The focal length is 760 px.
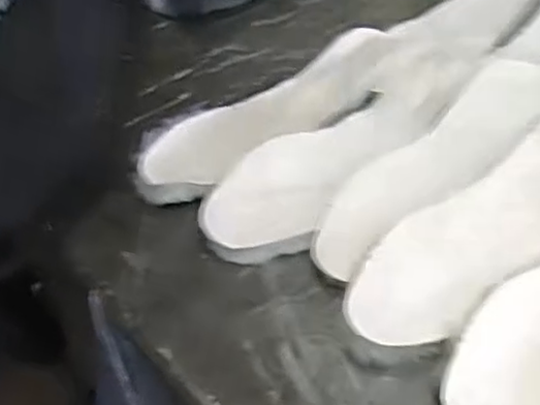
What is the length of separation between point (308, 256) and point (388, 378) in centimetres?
11.9

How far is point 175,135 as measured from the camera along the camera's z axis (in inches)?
25.93

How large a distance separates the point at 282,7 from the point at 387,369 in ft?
1.61

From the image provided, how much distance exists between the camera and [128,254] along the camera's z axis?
60.0 centimetres

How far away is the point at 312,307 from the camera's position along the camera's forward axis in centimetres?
54.0

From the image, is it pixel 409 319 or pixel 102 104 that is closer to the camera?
pixel 409 319

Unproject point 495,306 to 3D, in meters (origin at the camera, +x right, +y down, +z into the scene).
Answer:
(0.145, 0.067, 0.486)

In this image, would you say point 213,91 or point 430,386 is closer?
point 430,386

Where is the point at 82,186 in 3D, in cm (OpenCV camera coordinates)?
(-15.4, -1.3, 62.7)

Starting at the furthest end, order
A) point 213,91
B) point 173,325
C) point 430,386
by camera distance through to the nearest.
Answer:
point 213,91, point 173,325, point 430,386

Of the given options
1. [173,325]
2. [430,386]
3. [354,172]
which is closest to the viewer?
[430,386]

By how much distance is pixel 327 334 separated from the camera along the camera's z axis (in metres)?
0.52

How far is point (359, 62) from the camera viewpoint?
2.321ft

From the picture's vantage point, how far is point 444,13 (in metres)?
0.78

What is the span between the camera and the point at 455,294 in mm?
525

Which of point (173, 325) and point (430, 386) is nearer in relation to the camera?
point (430, 386)

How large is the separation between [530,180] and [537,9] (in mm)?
253

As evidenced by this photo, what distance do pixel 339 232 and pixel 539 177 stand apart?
16.3 cm

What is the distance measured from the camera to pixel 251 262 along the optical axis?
1.882ft

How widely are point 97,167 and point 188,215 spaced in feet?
0.30

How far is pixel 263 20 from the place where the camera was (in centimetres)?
83.5

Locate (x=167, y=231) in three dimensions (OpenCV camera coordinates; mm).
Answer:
(-81, 23, 607)

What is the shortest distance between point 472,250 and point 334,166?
5.04 inches
